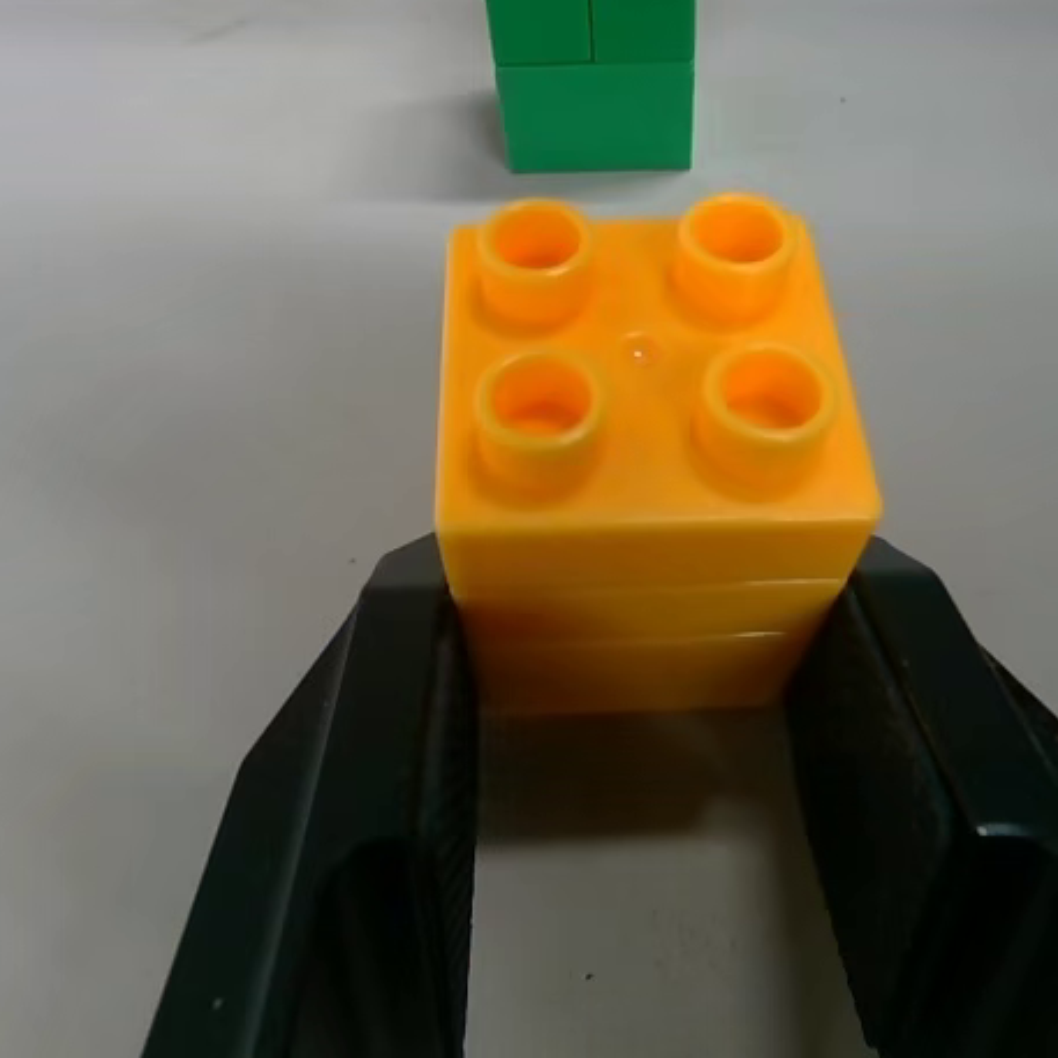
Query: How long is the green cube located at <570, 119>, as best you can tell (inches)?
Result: Best guess, 1.1 inches.
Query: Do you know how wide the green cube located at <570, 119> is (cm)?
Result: 1.5 centimetres wide.
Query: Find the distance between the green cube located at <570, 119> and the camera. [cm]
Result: Maybe 14.2 centimetres.
